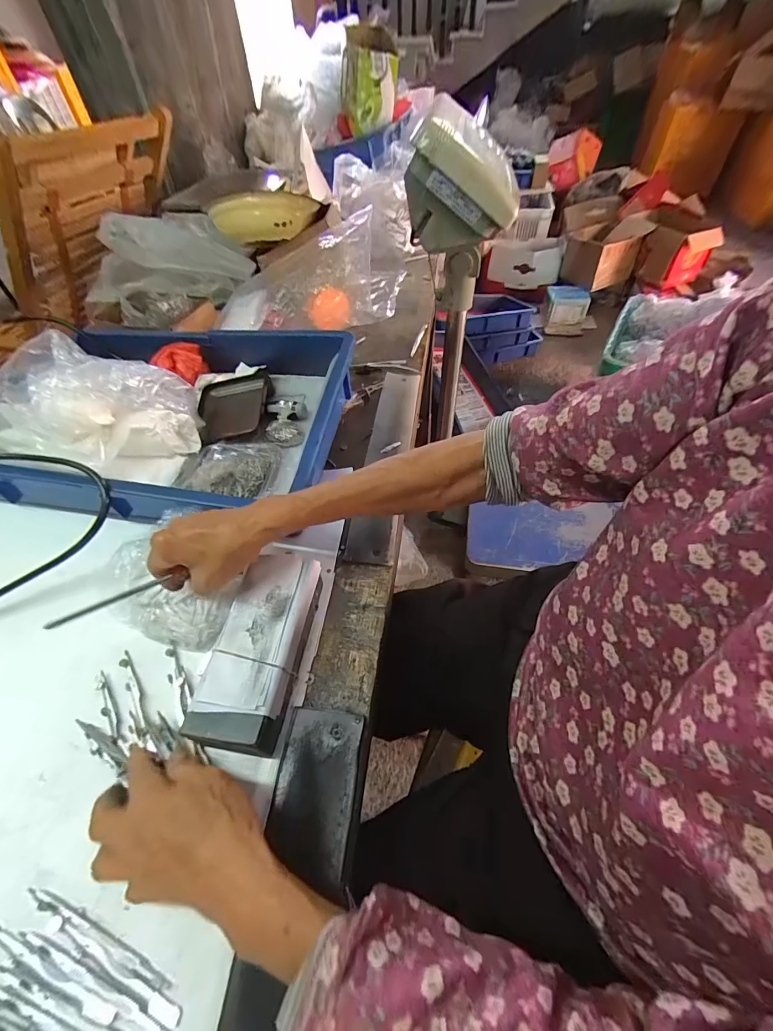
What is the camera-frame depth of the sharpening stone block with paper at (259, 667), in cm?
33.7
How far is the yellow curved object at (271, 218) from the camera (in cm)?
72.0
